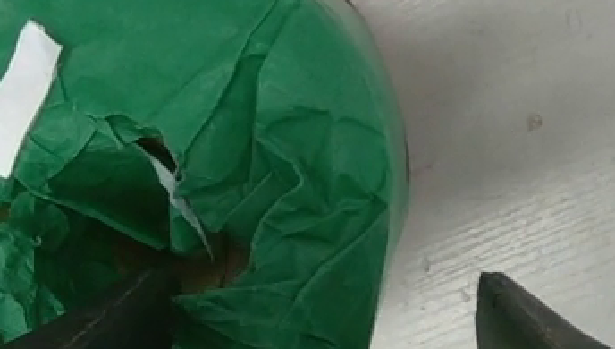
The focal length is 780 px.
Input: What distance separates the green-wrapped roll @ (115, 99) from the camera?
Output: From where the picture was taken, the green-wrapped roll @ (115, 99) is about 5.1 in away.
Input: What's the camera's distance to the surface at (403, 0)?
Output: The z-distance from the camera to the surface at (403, 0) is 9.4 in.
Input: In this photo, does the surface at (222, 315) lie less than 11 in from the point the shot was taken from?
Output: Yes.
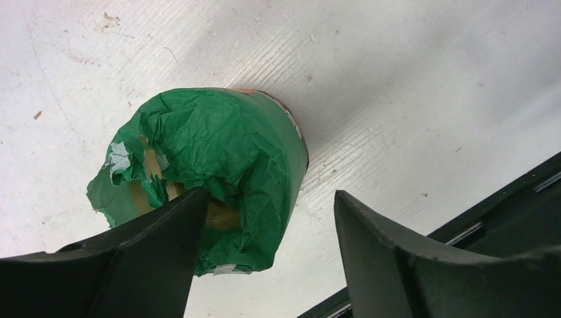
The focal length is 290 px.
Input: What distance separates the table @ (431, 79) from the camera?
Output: From where the picture was taken, the table @ (431, 79) is about 9.6 in away.
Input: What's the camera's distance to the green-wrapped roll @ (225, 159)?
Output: The z-distance from the camera to the green-wrapped roll @ (225, 159) is 5.6 in.
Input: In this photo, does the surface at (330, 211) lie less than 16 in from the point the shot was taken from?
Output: Yes.
